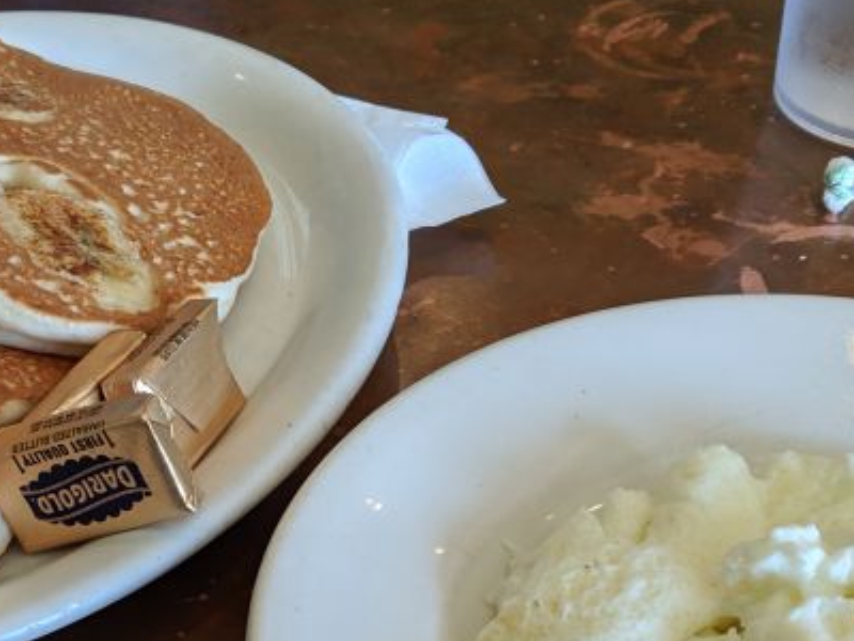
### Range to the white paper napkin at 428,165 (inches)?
Approximately 24.1 inches.

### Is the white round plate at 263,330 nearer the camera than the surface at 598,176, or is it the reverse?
The white round plate at 263,330.

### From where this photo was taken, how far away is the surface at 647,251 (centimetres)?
Approximately 60.2 centimetres.

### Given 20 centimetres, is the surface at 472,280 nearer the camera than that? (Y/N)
N.

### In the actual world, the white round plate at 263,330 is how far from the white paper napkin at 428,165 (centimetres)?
Approximately 11.4 centimetres.

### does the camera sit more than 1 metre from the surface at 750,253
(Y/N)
N.

